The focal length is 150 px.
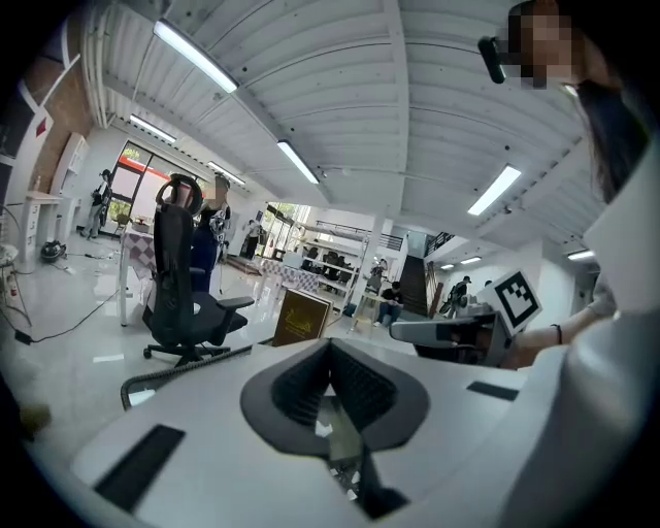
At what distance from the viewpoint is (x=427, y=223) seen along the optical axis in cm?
336.4

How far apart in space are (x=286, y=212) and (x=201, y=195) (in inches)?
185.42

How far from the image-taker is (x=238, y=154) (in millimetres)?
2911

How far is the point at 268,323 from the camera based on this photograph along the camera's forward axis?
2.003 meters

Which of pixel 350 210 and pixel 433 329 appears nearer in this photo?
pixel 433 329

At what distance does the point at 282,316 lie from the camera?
0.511 meters

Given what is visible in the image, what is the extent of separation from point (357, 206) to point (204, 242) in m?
3.629

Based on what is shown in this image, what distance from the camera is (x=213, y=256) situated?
4.908 ft

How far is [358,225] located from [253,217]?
3.518 metres

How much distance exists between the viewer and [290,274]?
2.358m

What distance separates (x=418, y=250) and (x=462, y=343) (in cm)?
552.3

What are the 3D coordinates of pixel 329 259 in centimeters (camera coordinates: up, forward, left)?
(8.7, 406.0, -2.7)

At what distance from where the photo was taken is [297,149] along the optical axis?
8.112ft

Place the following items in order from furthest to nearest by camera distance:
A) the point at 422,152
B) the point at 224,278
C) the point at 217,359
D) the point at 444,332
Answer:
the point at 224,278, the point at 422,152, the point at 217,359, the point at 444,332

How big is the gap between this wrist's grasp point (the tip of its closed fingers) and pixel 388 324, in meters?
3.711

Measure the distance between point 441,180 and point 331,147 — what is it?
6.335 feet

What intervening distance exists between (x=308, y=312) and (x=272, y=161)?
3735mm

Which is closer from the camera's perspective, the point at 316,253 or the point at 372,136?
the point at 372,136

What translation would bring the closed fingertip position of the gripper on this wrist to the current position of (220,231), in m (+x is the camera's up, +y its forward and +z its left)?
(0.375, 1.290, 1.124)

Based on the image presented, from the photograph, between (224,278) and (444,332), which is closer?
(444,332)

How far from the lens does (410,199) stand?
9.861 feet

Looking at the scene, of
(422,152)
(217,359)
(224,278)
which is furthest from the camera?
(224,278)

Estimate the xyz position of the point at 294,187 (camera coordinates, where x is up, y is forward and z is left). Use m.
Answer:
(2.165, 4.137, 0.972)

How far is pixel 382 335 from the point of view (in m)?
2.745

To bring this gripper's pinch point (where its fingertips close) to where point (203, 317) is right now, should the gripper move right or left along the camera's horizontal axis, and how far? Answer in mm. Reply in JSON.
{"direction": "left", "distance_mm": 752}

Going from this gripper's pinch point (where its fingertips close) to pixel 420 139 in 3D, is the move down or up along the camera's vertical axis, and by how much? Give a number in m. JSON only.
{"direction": "up", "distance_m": 1.655}

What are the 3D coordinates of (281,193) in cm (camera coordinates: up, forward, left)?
(219.8, 456.6, 149.8)
